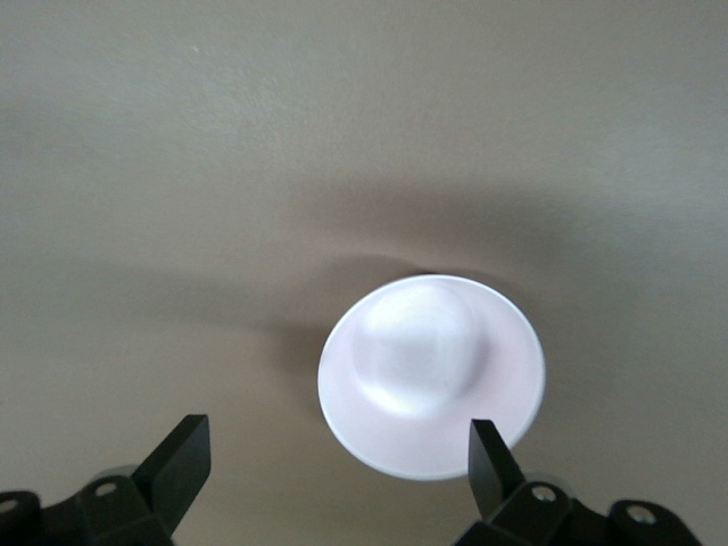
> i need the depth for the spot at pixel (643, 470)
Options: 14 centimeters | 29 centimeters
29 centimeters
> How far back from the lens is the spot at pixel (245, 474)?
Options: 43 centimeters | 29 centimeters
29 centimeters
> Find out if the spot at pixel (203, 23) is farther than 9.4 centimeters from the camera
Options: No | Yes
Yes
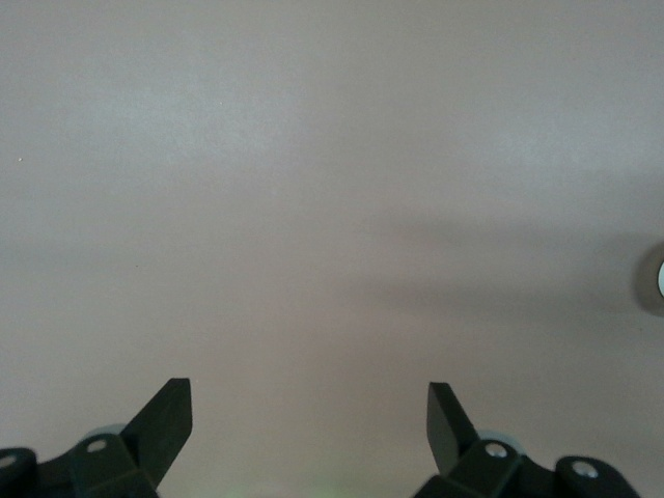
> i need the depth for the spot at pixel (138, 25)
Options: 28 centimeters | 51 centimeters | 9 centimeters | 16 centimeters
51 centimeters
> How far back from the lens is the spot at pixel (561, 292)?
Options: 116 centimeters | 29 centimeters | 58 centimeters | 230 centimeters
58 centimeters
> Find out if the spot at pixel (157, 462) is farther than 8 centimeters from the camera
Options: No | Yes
Yes
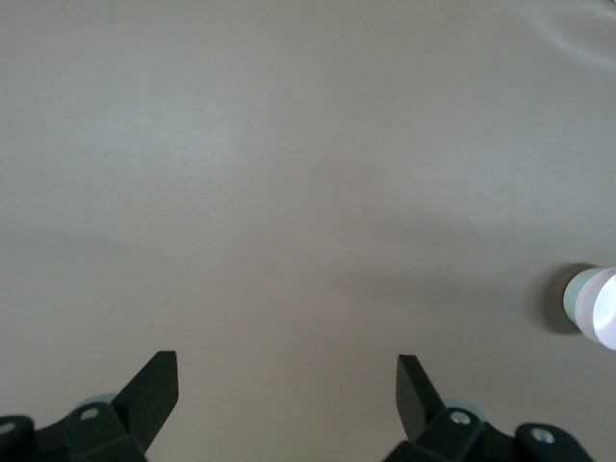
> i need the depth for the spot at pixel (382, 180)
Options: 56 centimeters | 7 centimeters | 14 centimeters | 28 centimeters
56 centimeters
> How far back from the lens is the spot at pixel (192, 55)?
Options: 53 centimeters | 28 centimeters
53 centimeters
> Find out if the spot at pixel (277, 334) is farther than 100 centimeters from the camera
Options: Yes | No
No
